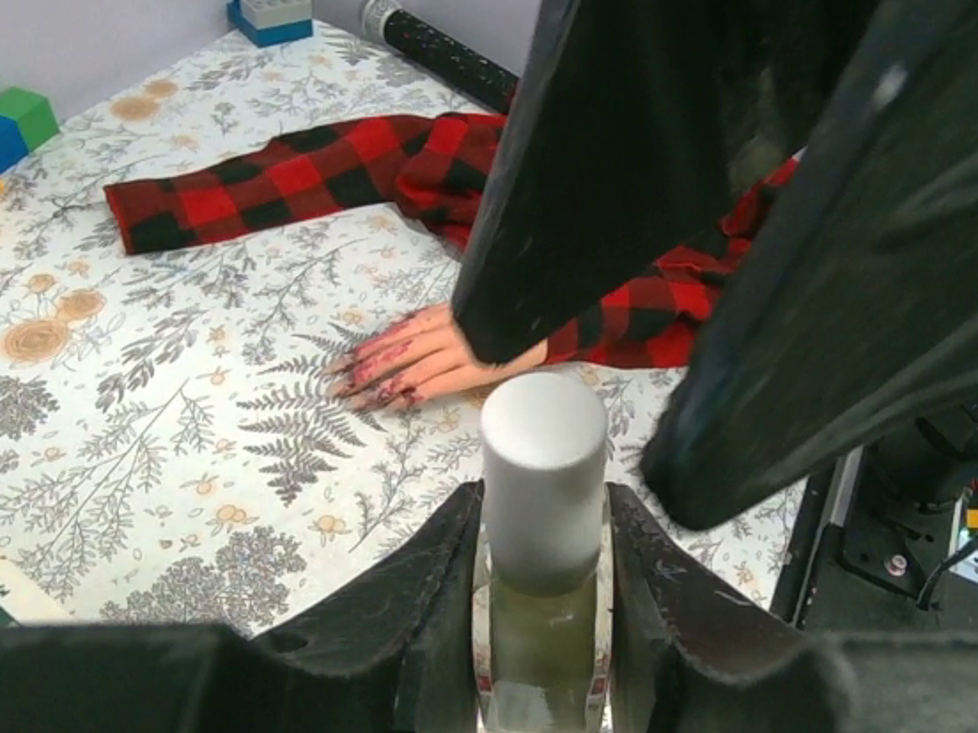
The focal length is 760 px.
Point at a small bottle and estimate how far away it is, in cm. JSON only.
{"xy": [544, 422], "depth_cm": 9.3}
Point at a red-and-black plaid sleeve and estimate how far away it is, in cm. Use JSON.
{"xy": [638, 330], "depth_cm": 57.6}
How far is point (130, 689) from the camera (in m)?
0.033
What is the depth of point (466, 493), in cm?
13.8
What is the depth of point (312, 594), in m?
0.441
